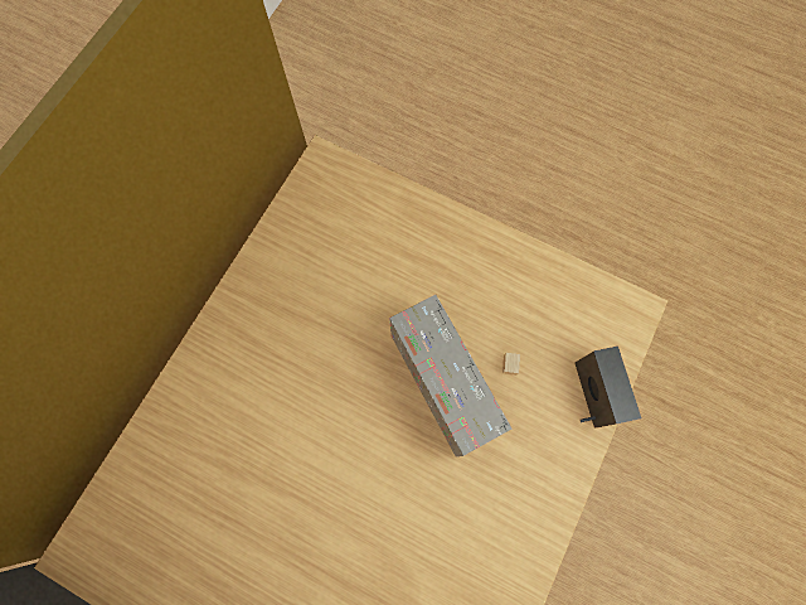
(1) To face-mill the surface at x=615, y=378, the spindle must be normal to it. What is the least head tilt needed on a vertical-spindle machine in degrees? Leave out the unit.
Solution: 0
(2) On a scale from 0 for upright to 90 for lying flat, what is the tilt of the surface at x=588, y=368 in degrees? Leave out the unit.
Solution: 0
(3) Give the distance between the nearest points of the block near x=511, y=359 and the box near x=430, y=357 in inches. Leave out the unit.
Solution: 2.4
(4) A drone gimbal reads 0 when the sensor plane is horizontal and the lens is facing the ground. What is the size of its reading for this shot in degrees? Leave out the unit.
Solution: 16
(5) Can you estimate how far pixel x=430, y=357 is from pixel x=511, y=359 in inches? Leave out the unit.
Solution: 7.5
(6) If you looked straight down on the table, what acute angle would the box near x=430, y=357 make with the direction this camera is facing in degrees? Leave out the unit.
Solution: 27
